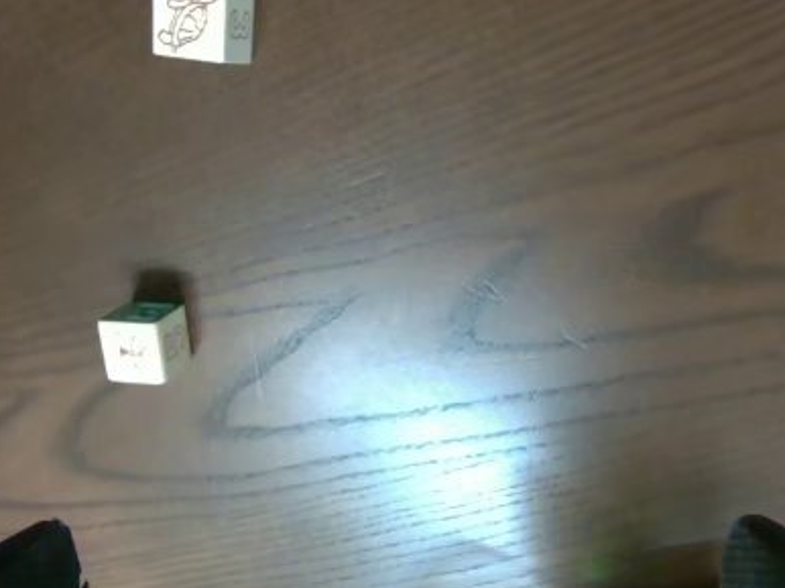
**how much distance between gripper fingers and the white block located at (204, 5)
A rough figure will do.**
225 mm

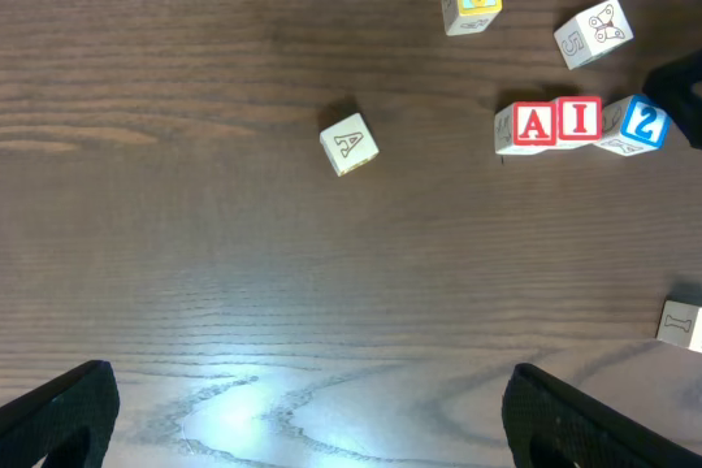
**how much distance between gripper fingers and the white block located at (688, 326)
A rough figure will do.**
326 mm

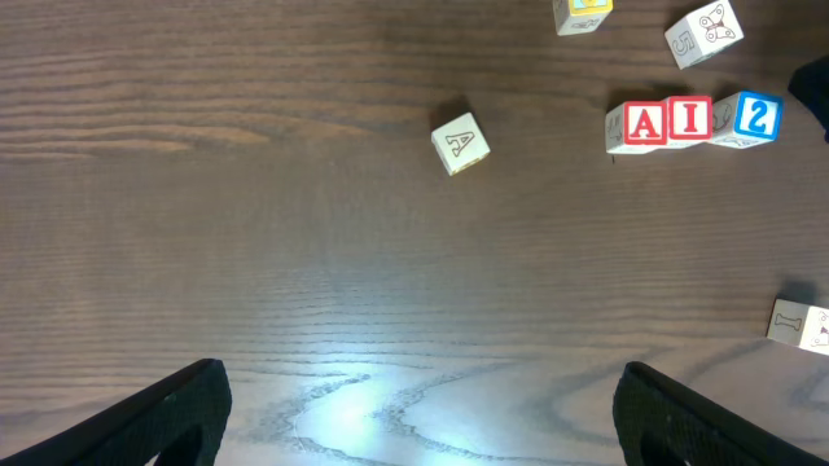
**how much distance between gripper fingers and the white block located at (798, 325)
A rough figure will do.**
326 mm

